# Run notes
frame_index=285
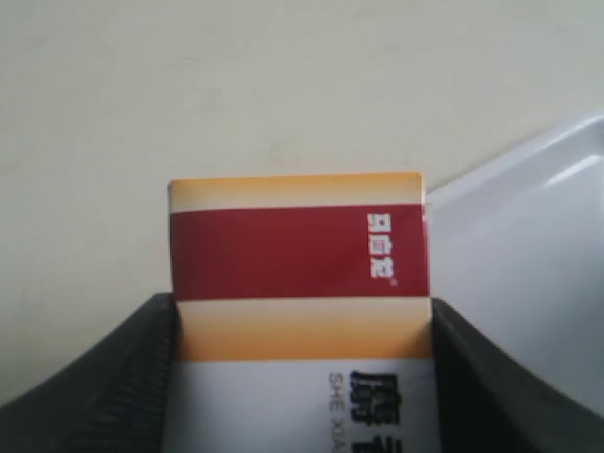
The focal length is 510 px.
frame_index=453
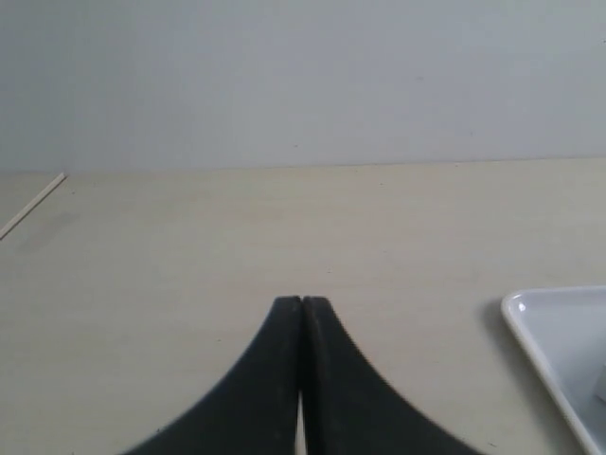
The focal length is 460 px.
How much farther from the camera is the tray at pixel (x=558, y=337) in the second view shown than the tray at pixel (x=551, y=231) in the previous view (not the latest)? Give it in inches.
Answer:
6.4 inches
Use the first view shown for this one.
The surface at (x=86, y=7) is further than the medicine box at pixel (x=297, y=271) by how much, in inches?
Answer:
~4.9 inches
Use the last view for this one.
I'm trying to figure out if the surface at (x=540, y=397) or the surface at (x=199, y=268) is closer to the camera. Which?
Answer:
the surface at (x=540, y=397)
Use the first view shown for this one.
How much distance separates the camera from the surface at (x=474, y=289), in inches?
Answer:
~7.7 inches
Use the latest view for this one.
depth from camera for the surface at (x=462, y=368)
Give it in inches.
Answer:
~13.6 inches
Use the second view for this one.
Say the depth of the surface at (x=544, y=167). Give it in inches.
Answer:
~25.3 inches
